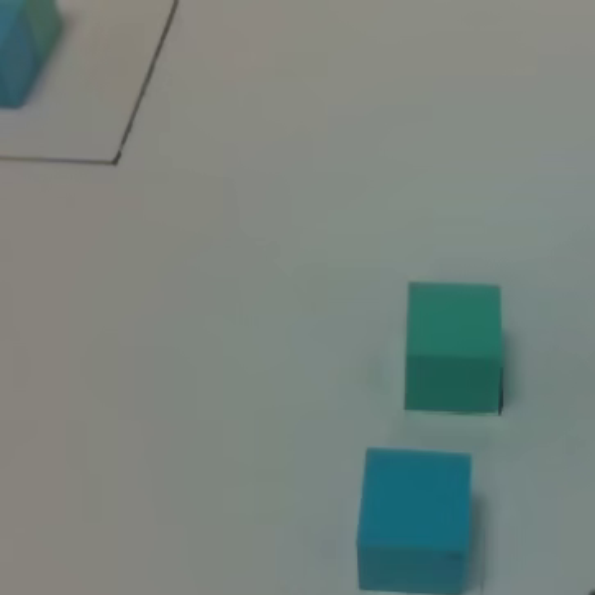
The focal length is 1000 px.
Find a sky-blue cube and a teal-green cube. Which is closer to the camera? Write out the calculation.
Sky-blue cube: pixel (418, 518), depth ≈ 36.5 cm
Teal-green cube: pixel (453, 346), depth ≈ 41.4 cm
Depths: 36.5 < 41.4
Closer to the camera: sky-blue cube
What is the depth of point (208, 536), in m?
0.40
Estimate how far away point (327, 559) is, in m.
0.39
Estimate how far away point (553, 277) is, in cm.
49.7
